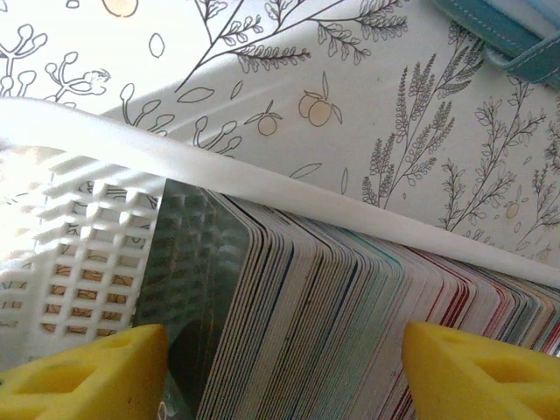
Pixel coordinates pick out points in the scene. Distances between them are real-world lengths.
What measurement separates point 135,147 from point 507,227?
7.78 inches

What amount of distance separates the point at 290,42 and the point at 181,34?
3.5 centimetres

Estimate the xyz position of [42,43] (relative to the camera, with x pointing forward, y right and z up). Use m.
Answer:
(0.089, -0.063, 0.044)

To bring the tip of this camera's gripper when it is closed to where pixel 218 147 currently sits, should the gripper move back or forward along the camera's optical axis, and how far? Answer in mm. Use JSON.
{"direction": "forward", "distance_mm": 22}

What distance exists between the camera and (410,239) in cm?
10.5

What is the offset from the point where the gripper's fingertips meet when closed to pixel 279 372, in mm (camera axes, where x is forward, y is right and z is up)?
(-13, -2, -3)

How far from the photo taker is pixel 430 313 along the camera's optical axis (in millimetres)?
97

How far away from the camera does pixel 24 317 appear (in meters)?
0.111

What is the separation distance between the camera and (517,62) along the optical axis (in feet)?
0.416

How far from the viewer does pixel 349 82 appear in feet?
0.407

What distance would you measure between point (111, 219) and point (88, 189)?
12 mm

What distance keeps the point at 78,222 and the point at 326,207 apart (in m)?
0.078

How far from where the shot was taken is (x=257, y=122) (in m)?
0.117

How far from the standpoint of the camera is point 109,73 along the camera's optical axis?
96mm

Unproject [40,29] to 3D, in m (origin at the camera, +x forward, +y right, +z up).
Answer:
(0.088, -0.063, 0.047)

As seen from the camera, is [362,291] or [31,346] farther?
[31,346]

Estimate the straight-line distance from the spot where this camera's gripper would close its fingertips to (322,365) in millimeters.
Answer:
12

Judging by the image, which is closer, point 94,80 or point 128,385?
point 128,385

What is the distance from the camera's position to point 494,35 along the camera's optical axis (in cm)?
13.1

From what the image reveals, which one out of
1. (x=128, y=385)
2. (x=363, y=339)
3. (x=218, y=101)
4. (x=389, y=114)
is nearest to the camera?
(x=128, y=385)

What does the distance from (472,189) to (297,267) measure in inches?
5.25

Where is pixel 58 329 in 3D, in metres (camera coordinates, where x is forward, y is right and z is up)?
(0.115, -0.077, -0.041)

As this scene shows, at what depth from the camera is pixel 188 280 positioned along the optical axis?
8.4cm

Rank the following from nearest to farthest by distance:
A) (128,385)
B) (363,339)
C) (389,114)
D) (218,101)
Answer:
(128,385) → (363,339) → (218,101) → (389,114)

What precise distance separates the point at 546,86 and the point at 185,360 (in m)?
0.194

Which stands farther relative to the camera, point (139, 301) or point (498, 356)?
point (139, 301)

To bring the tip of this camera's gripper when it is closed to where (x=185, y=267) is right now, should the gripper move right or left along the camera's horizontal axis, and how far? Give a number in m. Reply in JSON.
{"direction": "left", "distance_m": 0.026}
